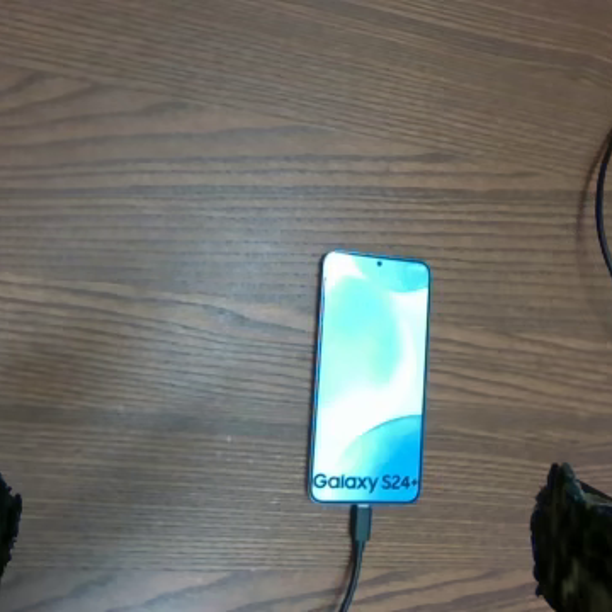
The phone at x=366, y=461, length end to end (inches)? About 6.2 inches, I think.
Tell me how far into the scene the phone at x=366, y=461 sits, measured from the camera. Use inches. The phone at x=366, y=461 sits about 13.7 inches away.
